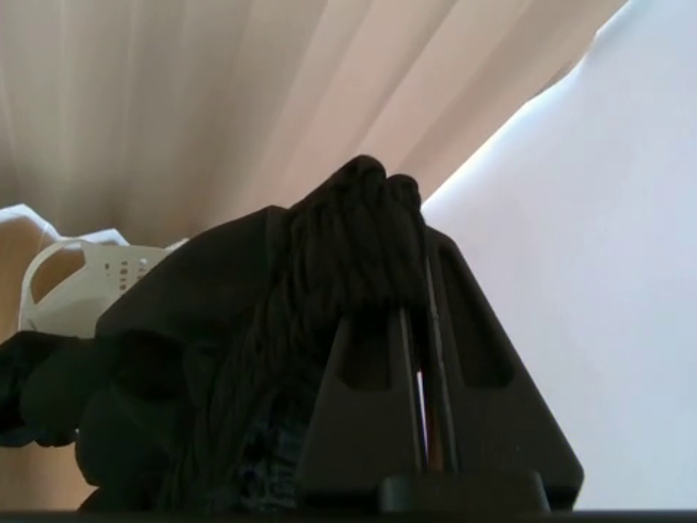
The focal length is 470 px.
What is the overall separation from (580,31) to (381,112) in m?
0.336

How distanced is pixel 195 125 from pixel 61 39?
22.0 cm

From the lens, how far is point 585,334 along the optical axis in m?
0.609

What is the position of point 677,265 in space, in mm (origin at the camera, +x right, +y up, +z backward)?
(387, -4, -532)

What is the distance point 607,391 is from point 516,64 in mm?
520

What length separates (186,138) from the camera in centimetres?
86.4

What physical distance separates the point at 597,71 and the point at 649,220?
27.5 cm

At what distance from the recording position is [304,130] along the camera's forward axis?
0.863m

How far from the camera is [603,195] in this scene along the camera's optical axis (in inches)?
25.28

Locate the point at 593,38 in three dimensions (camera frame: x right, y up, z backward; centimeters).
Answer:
(38.3, 34.9, -71.2)

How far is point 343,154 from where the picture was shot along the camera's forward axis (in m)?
0.928

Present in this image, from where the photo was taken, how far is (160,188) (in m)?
0.995

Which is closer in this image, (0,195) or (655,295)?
(655,295)

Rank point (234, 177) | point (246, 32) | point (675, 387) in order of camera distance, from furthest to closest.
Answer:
point (234, 177) → point (246, 32) → point (675, 387)

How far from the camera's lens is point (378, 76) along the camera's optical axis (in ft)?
2.517

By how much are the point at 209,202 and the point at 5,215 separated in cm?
48.9

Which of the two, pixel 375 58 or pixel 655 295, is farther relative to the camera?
pixel 375 58

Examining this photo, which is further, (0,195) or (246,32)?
(0,195)

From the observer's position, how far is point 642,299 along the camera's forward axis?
1.836 ft

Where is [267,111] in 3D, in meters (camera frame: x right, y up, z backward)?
(-0.138, 0.260, -0.820)

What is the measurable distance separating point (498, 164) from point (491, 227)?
12.2cm

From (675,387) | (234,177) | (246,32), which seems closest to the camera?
(675,387)

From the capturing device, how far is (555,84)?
0.781 meters
